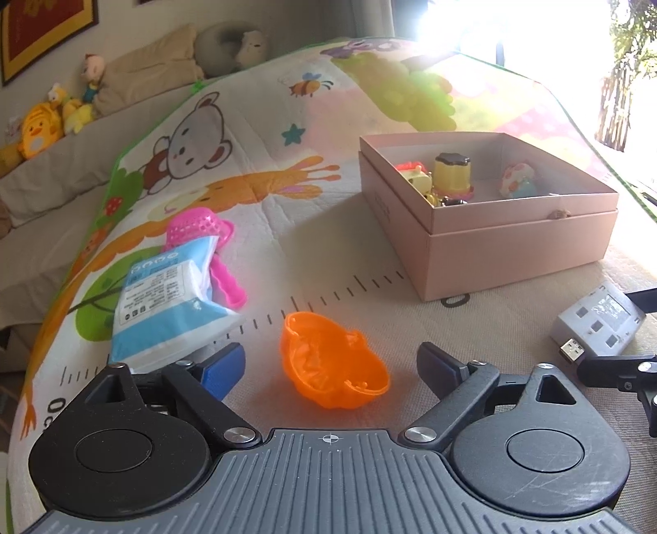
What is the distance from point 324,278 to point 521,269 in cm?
14.5

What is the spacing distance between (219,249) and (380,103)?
0.385 metres

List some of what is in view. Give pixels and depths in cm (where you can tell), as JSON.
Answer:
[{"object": "mushroom toy", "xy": [520, 183], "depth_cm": 26.2}, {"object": "pink scoop", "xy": [201, 229]}, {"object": "blue-white tissue pack", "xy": [164, 304], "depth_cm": 15.9}, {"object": "pink open box", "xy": [514, 246], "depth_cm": 17.4}, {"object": "orange toy shell", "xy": [328, 369], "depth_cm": 13.4}]

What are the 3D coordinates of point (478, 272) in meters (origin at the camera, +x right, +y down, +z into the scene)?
(0.095, 0.001, 0.181)

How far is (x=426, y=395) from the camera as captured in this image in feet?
0.469

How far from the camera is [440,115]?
45.0 centimetres

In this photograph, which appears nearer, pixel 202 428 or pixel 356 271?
pixel 202 428

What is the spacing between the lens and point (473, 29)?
2007 millimetres

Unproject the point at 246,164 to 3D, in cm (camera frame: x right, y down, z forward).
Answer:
(-15.1, -19.5, 52.2)

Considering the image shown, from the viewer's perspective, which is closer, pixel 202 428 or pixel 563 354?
pixel 202 428

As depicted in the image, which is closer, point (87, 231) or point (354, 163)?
point (354, 163)

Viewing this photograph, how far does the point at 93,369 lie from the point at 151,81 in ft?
3.797

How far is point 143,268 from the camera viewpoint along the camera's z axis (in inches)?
7.39

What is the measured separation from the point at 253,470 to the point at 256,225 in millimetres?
279

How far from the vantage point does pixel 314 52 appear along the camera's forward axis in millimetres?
570

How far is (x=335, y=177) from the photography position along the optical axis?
39.6 cm

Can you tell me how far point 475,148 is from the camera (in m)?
0.324

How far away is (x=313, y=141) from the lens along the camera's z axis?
1.634 feet
